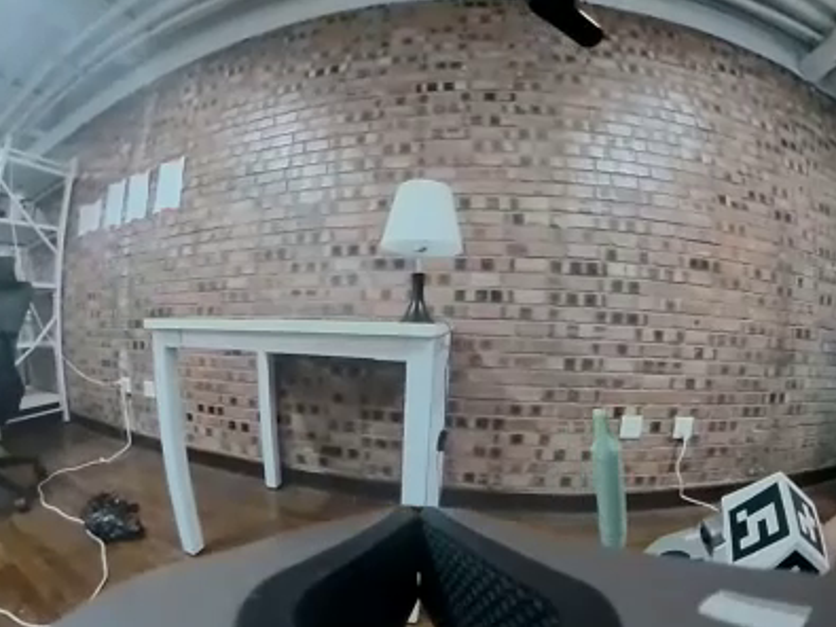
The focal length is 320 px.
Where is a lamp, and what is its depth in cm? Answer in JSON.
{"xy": [422, 223], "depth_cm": 73.4}
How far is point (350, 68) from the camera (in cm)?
119.1
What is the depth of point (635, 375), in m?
1.117
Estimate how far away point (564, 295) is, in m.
1.141
